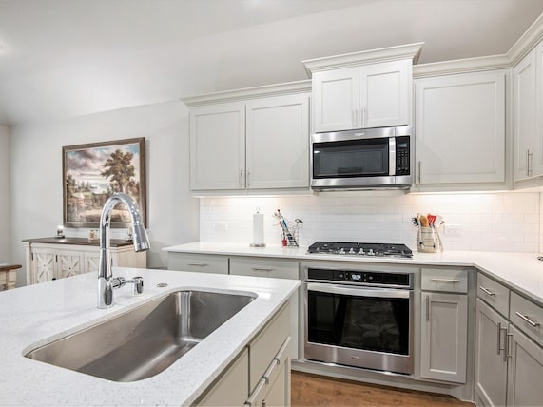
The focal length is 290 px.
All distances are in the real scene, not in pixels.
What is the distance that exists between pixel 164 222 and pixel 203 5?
2229 millimetres

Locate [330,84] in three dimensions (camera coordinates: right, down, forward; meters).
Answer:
(0.48, -0.97, 2.39)

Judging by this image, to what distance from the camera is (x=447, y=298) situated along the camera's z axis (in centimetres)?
203

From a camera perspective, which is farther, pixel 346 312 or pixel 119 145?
pixel 119 145

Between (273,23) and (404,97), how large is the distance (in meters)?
1.17

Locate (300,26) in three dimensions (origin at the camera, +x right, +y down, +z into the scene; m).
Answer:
(0.23, -1.40, 2.32)

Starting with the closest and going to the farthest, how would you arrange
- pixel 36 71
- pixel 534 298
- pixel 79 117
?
pixel 534 298 → pixel 36 71 → pixel 79 117

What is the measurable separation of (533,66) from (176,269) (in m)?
3.02

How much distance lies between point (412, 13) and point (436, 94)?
60 cm

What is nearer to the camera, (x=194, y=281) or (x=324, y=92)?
(x=194, y=281)

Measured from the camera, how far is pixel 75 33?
8.09 feet

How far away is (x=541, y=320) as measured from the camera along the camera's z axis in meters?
1.28

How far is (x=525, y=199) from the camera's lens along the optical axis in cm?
238

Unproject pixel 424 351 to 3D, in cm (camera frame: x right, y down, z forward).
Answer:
(108, 104, 208)

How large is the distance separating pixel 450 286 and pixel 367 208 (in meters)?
0.92

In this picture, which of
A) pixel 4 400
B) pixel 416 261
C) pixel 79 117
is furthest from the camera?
pixel 79 117

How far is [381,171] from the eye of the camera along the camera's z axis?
7.46 ft

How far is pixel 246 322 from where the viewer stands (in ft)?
3.03

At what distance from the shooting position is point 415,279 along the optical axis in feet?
6.84

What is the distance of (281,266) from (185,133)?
6.31ft

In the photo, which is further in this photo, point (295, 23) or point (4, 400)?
point (295, 23)

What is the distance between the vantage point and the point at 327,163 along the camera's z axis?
2.40m

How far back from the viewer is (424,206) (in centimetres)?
258
